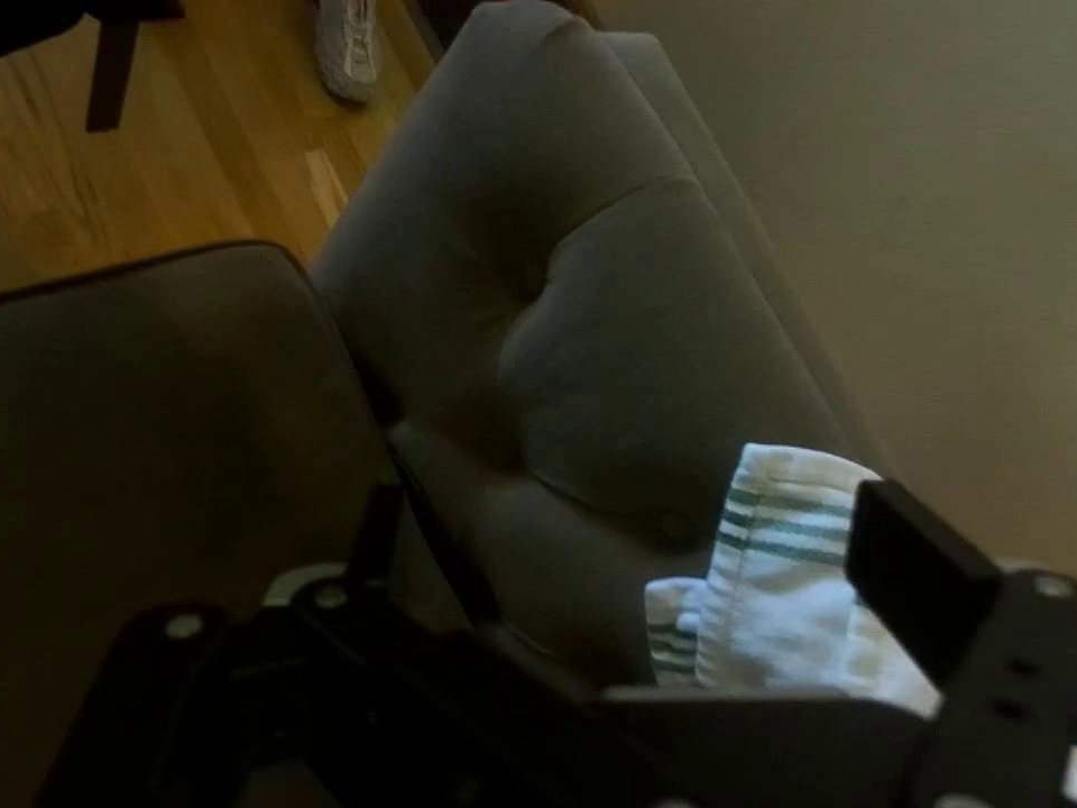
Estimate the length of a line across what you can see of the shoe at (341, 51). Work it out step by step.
True span ≈ 10.5 cm
Endpoints: (316, 51), (379, 51)
Apparent span = 379 - 316 = 63 px
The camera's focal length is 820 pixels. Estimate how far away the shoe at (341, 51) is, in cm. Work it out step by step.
Depth = focal length * true span / apparent span = 820 * 10.5 / 63 = 136.7 cm
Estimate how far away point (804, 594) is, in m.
0.39
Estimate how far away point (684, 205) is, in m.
0.44
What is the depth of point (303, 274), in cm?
63.0
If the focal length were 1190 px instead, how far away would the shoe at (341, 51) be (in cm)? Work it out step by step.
Depth = focal length * true span / apparent span = 1190 * 10.5 / 63 = 198.3 cm
